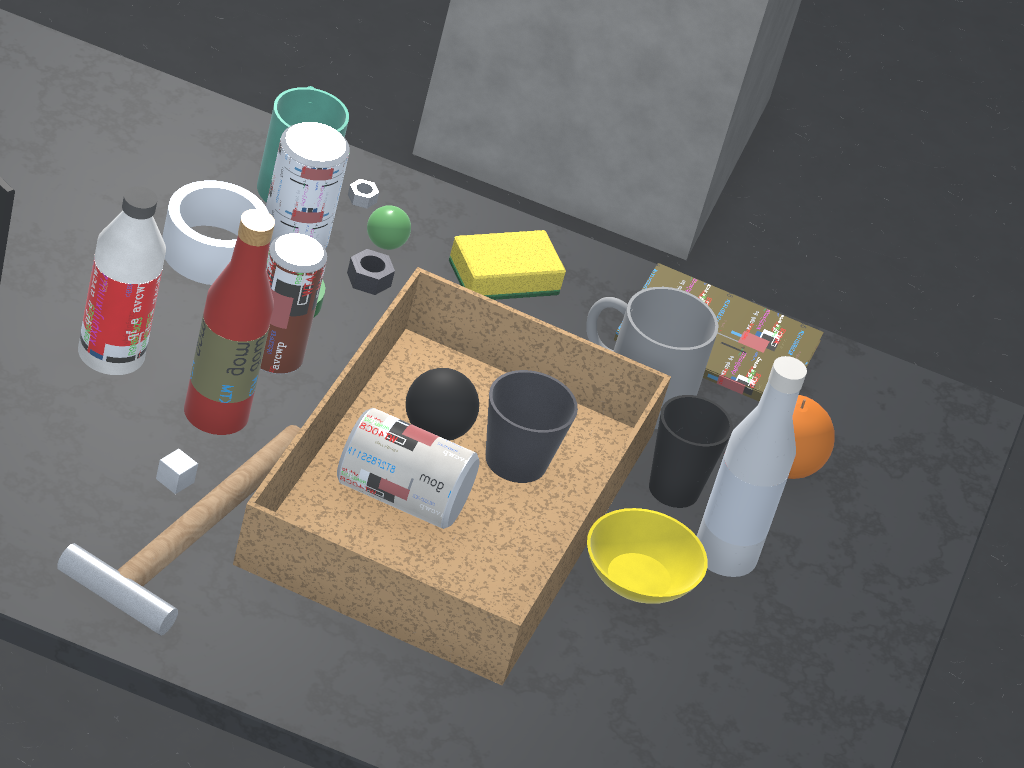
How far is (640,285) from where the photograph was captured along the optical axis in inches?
146.60

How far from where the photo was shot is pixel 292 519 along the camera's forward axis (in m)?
3.38

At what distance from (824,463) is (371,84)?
1.59 m

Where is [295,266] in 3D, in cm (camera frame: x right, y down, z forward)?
(-19.5, -10.6, 342.8)

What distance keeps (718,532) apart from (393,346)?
1.237 feet

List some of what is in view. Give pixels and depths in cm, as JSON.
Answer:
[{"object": "can", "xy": [292, 299], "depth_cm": 345.0}]

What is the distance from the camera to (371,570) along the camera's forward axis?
3262 mm

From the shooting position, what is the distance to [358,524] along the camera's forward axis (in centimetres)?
338.8

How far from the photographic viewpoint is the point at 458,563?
11.083ft

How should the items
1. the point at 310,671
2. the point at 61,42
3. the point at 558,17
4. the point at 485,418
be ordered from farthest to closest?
the point at 558,17
the point at 61,42
the point at 485,418
the point at 310,671

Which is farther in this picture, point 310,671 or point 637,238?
point 637,238

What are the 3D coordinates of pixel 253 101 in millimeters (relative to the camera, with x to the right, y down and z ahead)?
(-334, -365, 4905)

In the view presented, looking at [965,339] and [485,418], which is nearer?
[485,418]

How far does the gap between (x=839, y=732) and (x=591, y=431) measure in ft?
1.32

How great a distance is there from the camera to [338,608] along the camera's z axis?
3304 mm

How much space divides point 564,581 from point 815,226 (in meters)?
1.65

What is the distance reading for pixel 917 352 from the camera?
15.784ft

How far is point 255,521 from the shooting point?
3281mm
